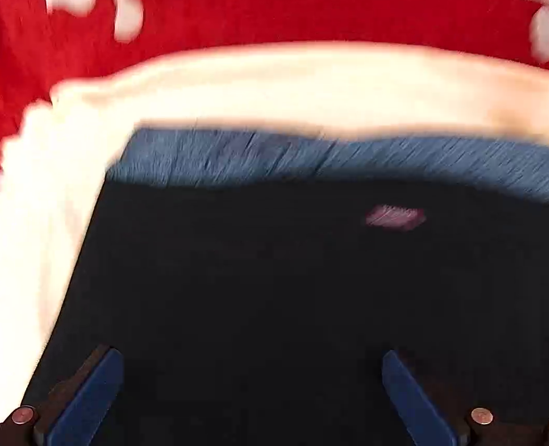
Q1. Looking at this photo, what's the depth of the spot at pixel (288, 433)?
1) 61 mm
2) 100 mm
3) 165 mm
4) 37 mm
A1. 2) 100 mm

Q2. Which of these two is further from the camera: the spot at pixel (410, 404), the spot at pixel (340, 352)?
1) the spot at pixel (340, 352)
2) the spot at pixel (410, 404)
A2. 1) the spot at pixel (340, 352)

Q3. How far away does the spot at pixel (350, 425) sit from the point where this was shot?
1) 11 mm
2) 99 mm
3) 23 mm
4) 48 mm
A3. 2) 99 mm

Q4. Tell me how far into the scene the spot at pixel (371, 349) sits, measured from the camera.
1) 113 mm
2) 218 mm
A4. 1) 113 mm

